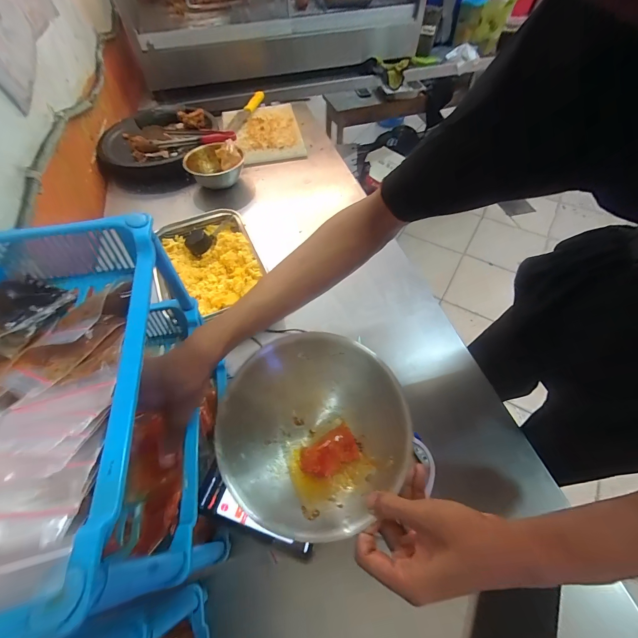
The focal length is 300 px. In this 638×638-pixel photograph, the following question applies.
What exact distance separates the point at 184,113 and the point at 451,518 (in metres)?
1.176

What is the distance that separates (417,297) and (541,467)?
1.111ft

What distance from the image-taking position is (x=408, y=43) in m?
1.235

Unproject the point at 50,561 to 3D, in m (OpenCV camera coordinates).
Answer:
(-0.131, 0.118, 0.140)

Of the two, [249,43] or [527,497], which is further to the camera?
[249,43]

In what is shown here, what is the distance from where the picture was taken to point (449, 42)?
1335mm

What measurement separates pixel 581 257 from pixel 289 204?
0.635 m

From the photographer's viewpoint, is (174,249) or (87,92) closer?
(174,249)

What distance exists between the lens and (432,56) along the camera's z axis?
4.084ft

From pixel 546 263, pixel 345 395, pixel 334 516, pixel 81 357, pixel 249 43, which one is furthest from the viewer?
pixel 249 43

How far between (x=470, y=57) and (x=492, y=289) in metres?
1.000

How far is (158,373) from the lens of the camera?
278mm

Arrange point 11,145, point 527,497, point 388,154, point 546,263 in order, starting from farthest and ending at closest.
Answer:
point 388,154, point 11,145, point 546,263, point 527,497

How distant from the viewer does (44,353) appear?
0.791 feet

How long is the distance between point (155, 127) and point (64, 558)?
1069 mm

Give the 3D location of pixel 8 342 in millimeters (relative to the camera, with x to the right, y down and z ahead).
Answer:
(-273, 21, 253)

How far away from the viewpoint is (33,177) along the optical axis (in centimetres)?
59.1

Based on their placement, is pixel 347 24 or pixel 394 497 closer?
pixel 394 497

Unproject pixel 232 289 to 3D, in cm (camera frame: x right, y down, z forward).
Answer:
(-17.1, -5.9, 58.6)

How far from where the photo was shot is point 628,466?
0.508m

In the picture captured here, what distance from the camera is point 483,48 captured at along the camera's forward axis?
129.3cm

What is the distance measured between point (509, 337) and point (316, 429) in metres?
0.361

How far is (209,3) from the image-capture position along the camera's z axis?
106.8 centimetres
